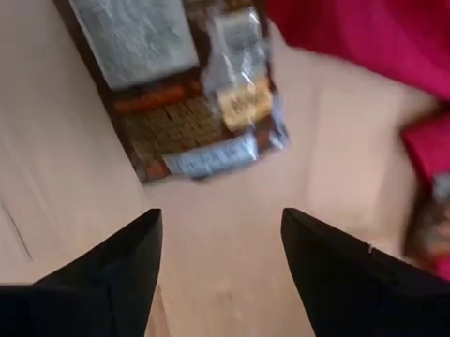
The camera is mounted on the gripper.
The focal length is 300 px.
### Compute the distance along the gripper's forward axis from the finger tips to the red cloth near <422, 41>. Spell it out.
four centimetres

### sideways move needed to align with the red cloth near <422, 41>? Spell it out.
right by nine centimetres

### tool tip to the brown packet near <209, 108>, in tool frame
Spell it out.
left by zero centimetres, up by four centimetres and forward by three centimetres

### My hand camera: how far up or down to the red cloth near <422, 41> from my aim? Spell it out.
up by six centimetres

